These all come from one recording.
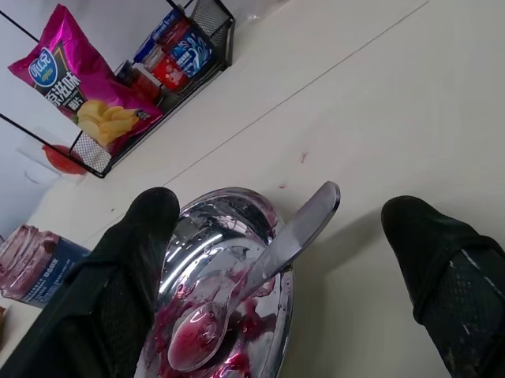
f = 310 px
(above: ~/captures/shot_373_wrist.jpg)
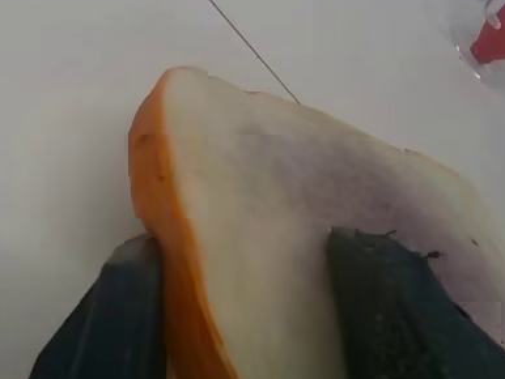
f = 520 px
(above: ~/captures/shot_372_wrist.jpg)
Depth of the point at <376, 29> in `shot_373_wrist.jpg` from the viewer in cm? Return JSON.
{"estimate_cm": 21.5}
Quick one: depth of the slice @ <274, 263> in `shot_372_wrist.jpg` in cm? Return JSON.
{"estimate_cm": 9.3}
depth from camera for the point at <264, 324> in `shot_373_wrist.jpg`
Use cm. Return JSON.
{"estimate_cm": 13.0}
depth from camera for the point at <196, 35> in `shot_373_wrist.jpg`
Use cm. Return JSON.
{"estimate_cm": 38.5}
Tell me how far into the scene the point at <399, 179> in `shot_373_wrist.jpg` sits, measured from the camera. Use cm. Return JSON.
{"estimate_cm": 13.0}
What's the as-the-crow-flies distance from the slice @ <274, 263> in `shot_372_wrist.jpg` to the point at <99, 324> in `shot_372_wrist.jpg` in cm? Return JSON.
{"estimate_cm": 3.6}
